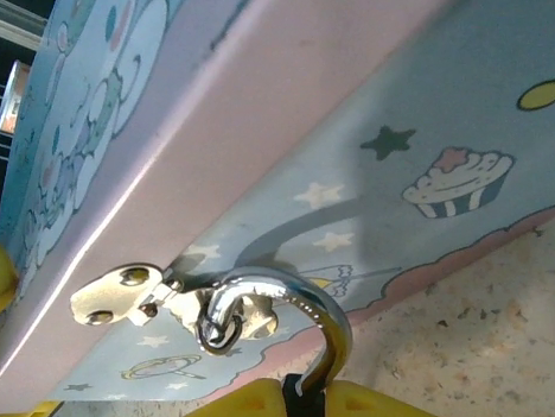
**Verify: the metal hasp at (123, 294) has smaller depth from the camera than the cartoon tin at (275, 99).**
no

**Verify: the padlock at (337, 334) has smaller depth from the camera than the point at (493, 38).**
no

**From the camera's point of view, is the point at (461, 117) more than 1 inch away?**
yes

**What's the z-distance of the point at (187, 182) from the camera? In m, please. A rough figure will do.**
0.07 metres

